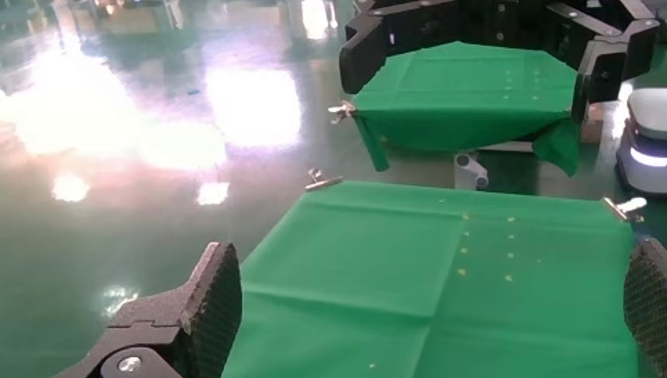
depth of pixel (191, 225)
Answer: 2.28 m.
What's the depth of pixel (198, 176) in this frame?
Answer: 2.60 m.
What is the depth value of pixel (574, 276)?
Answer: 0.83 m.
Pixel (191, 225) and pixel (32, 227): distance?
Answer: 0.59 m.
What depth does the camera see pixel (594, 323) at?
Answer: 0.74 m.
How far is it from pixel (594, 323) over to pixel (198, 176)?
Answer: 2.07 m.
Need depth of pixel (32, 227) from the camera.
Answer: 2.33 m.
